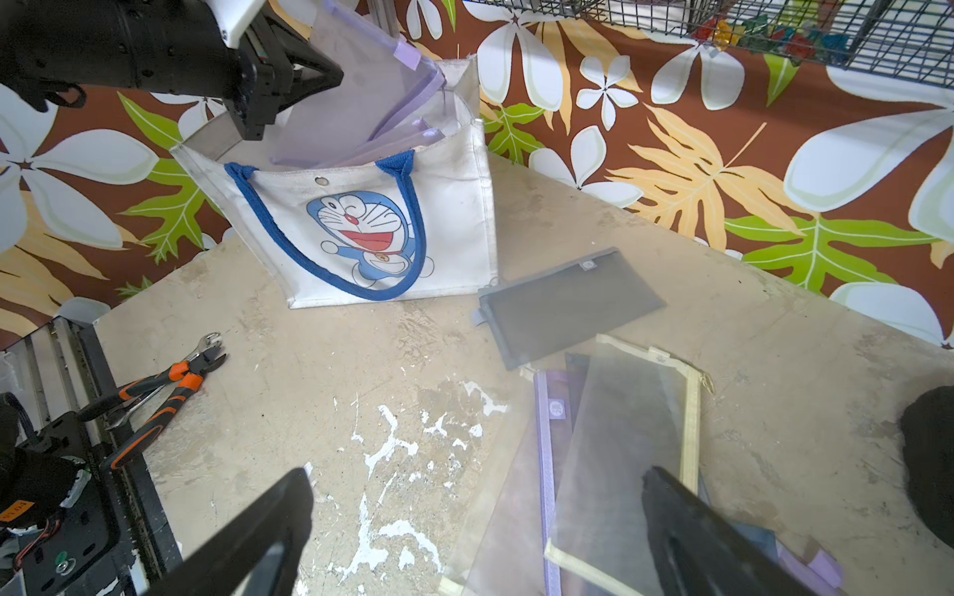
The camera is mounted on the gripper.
Straight-line distance, gripper fingertips to the canvas bag seen at (453, 206)? A rough figure will do.

32cm

